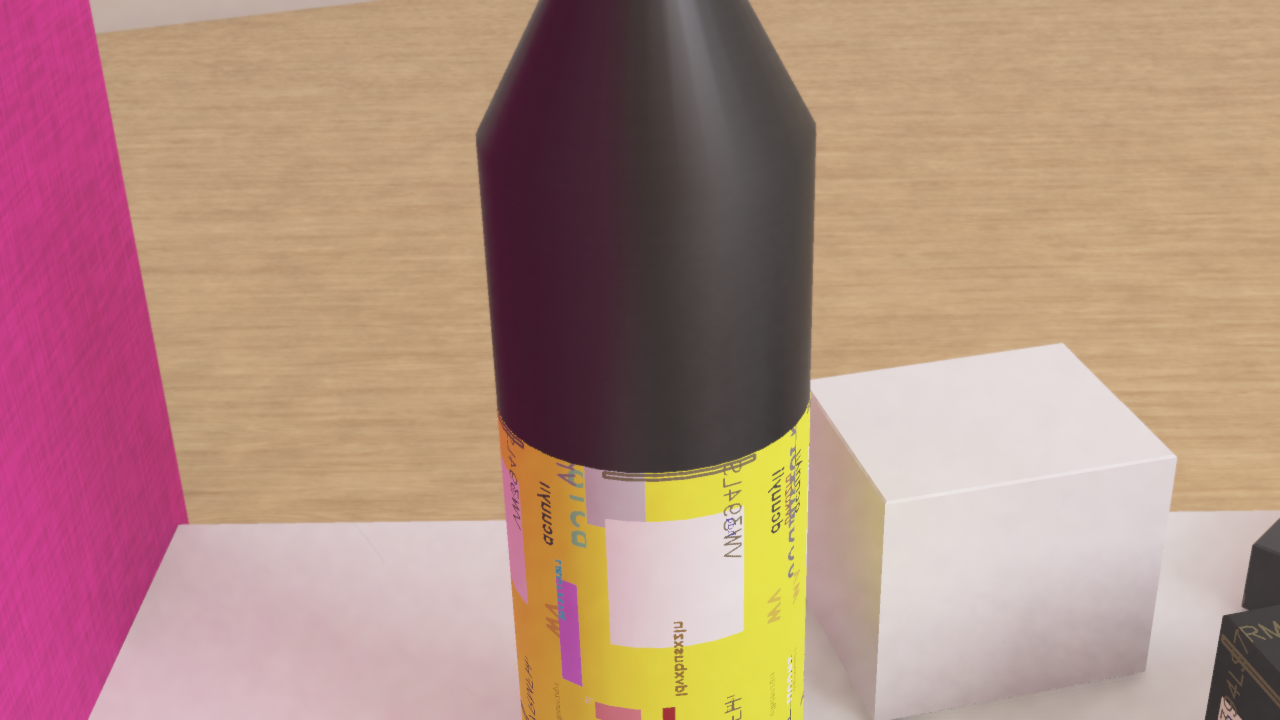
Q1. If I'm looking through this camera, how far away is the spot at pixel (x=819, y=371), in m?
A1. 2.03 meters

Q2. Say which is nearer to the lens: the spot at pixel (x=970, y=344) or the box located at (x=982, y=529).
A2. the box located at (x=982, y=529)

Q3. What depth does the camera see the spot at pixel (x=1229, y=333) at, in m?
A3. 2.09 meters

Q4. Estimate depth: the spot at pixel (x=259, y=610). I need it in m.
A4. 0.64 meters

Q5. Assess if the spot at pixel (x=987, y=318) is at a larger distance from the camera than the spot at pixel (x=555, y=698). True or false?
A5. true

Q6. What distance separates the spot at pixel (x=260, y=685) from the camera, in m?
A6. 0.60 meters

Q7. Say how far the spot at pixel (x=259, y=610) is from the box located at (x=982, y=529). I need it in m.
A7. 0.28 meters

